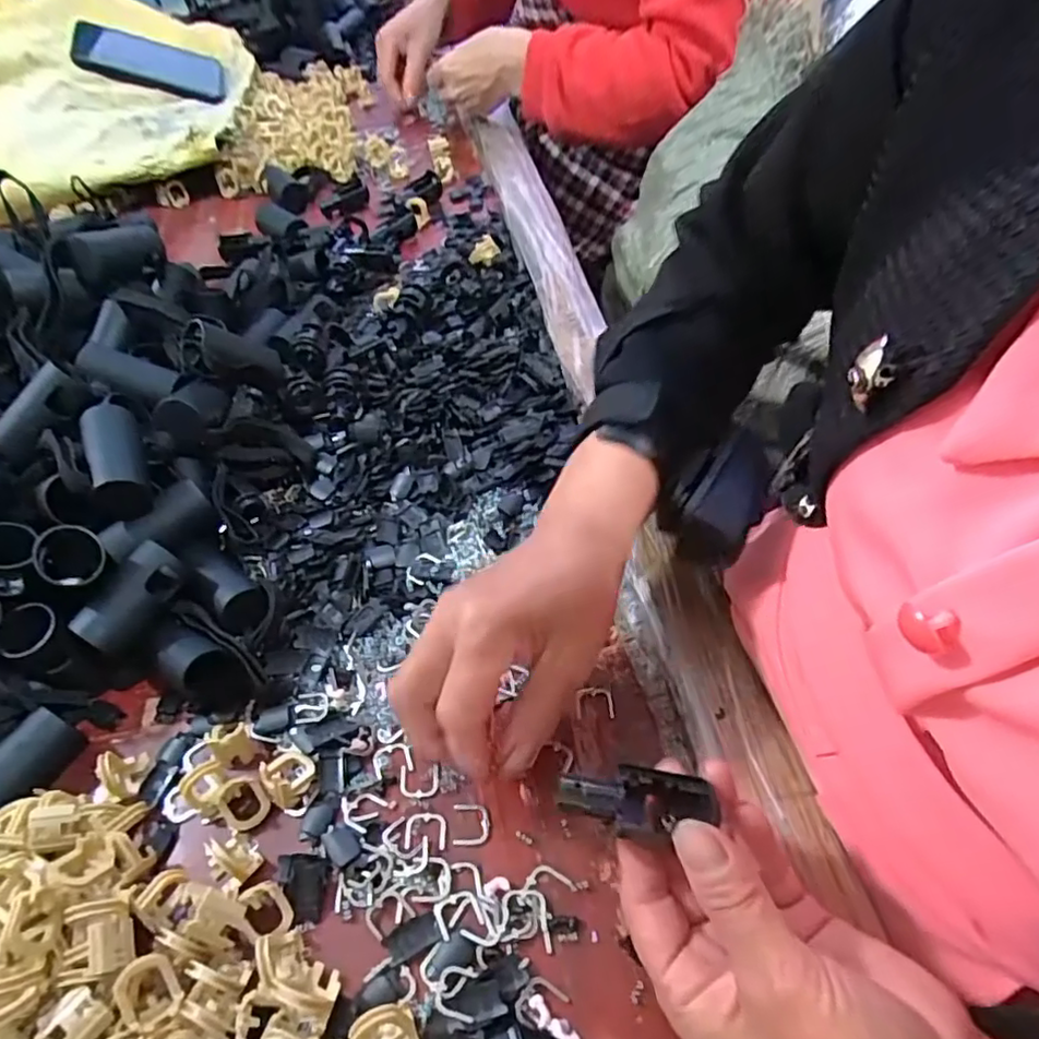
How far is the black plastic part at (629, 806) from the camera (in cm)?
23.0
